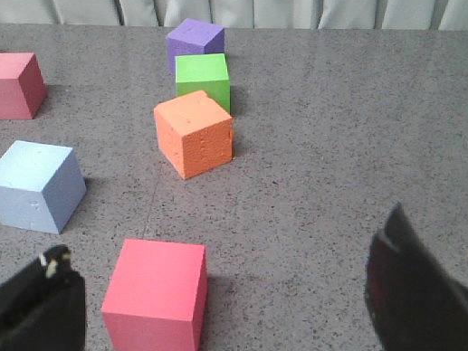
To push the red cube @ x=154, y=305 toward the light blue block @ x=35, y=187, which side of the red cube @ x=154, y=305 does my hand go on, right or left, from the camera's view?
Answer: Right
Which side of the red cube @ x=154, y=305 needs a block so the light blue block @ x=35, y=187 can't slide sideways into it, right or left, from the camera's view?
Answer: Left
